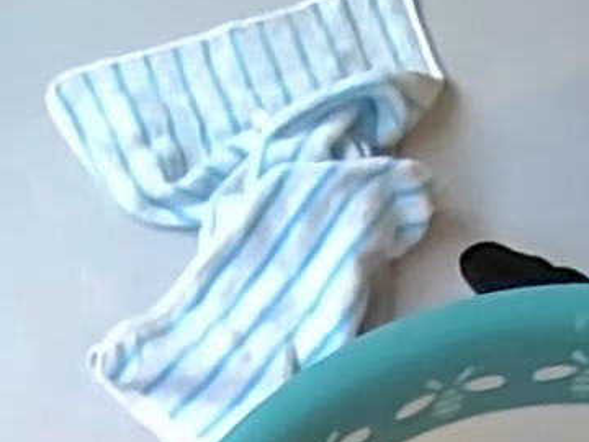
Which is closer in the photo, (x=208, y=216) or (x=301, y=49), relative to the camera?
(x=208, y=216)

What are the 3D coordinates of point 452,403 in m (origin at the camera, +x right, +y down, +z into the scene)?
(0.063, 0.073, 0.445)

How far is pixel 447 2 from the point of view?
1986mm

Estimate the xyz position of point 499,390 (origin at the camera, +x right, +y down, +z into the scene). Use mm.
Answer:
(81, 67, 439)

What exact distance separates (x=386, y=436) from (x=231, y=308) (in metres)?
0.395

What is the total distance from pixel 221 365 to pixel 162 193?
154 mm

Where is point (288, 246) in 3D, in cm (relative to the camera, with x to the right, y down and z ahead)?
(-0.4, 1.9, 82.0)

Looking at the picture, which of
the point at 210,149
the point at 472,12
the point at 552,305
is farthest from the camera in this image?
the point at 472,12

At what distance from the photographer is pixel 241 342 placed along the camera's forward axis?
31.56 inches

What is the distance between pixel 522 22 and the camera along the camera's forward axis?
6.374 feet

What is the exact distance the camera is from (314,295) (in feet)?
2.665

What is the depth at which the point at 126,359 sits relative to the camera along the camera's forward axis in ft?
2.591

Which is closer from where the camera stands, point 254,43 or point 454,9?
point 254,43

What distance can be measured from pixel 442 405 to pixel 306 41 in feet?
1.864

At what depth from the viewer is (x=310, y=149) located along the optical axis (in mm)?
828

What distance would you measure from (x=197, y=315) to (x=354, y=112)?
0.201 meters

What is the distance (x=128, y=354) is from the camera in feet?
2.589

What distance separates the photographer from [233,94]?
93.3 cm

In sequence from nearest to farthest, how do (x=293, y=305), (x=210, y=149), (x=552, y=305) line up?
1. (x=552, y=305)
2. (x=293, y=305)
3. (x=210, y=149)

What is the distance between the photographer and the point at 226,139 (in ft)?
2.983

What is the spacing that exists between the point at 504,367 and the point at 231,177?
1.476 ft

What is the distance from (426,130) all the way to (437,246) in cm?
11.9

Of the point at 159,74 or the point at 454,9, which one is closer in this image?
the point at 159,74
